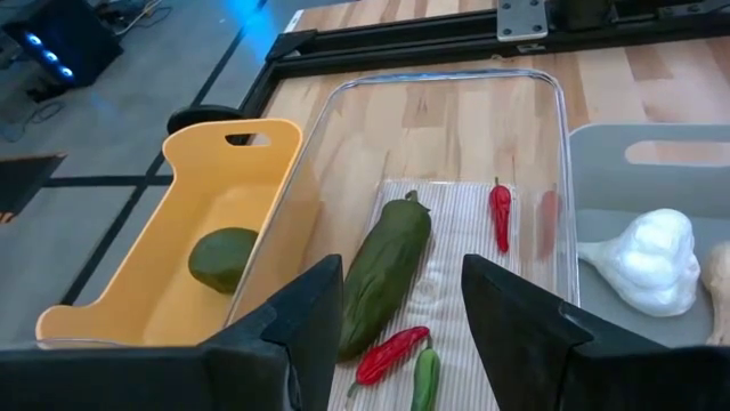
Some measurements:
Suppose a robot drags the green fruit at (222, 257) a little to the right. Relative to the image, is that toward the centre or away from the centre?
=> Toward the centre.
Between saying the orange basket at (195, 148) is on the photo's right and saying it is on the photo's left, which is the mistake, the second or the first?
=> The first.
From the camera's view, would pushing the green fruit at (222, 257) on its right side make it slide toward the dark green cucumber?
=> No.
